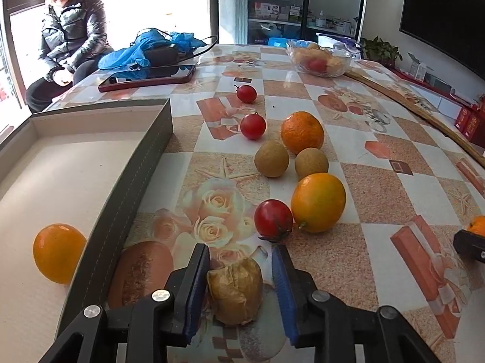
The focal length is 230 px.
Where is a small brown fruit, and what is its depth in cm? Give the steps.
Pixel: (271, 160)
Edge pixels: (259, 172), (284, 147)
Apparent size = sqrt((284 - 259)**2 + (172 - 147)**2) = 35 px
Physical size ~ 2.5 cm
Depth = focal length * physical size / apparent size = 230 * 2.5 / 35 = 16.4 cm
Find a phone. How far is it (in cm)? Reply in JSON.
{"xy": [177, 74], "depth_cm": 31.9}
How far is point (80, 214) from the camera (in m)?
0.14
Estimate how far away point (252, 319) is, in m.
0.10
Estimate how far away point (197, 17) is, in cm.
111.6
